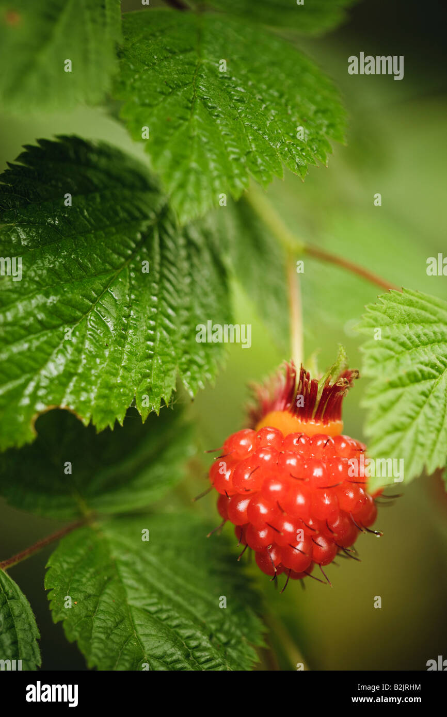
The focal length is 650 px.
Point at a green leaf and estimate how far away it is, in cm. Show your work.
Position in the image: (222, 104)
Edge pixels: (121, 60), (329, 150)
Size in the image = √((329 - 121)² + (150 - 60)²) = 227 px
True size ≈ 2.6 cm
Distance = focal length × true size / size in the image = 650 × 2.6 / 227 = 7.4 cm
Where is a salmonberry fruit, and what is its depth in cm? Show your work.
Position in the image: (296, 477)
Edge pixels: (291, 578), (293, 365)
Size in the image = √((293 - 291)² + (578 - 365)²) = 213 px
True size ≈ 2.4 cm
Distance = focal length × true size / size in the image = 650 × 2.4 / 213 = 7.3 cm
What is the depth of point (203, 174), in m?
0.067
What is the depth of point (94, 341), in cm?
7.4
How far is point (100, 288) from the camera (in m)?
0.076
